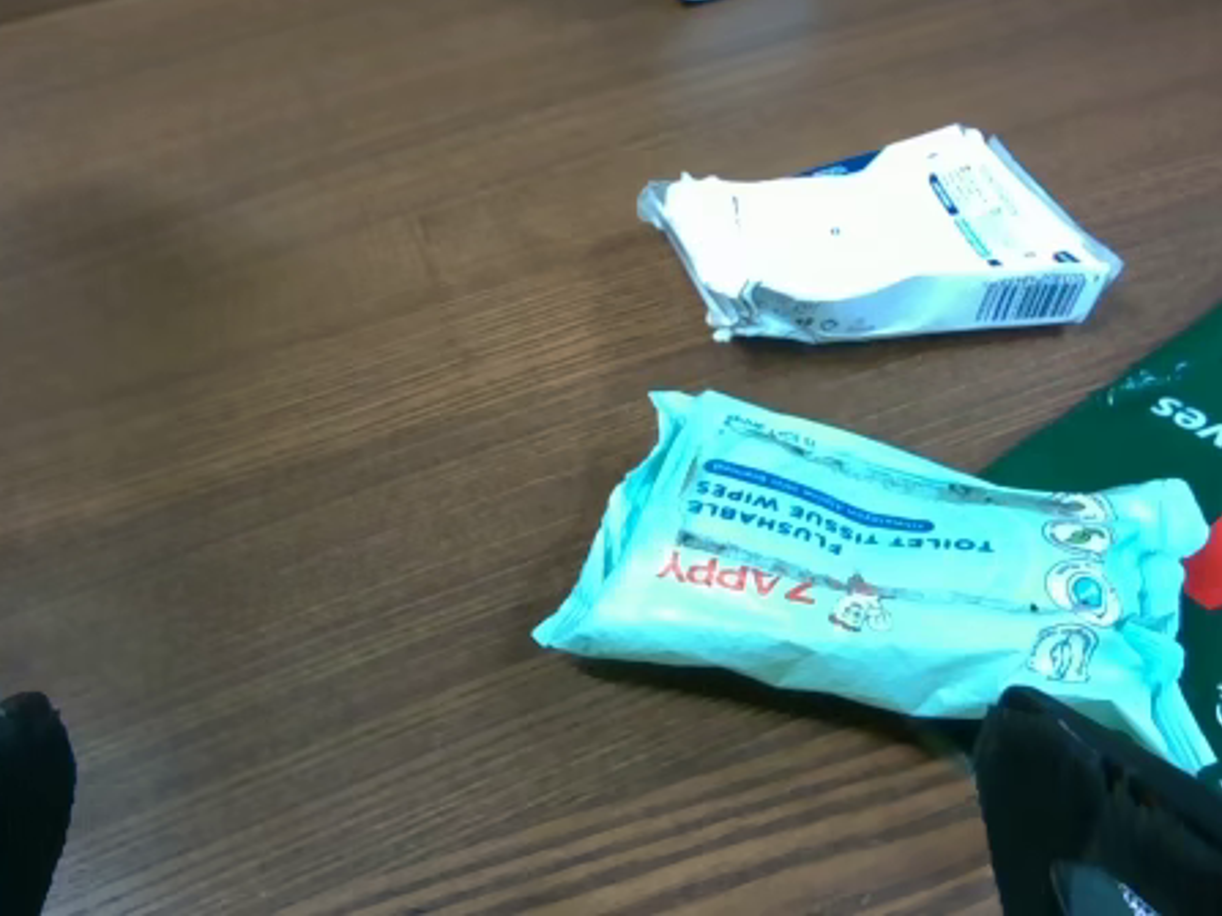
How long is the white printed packet at (914, 241), as best you can tell? Roughly is fine. Tell me briefly. 5 inches end to end.
Which is the more faraway one, the white printed packet at (914, 241) or the light blue wipes packet at (810, 561)? Tell me briefly. The more distant is the white printed packet.
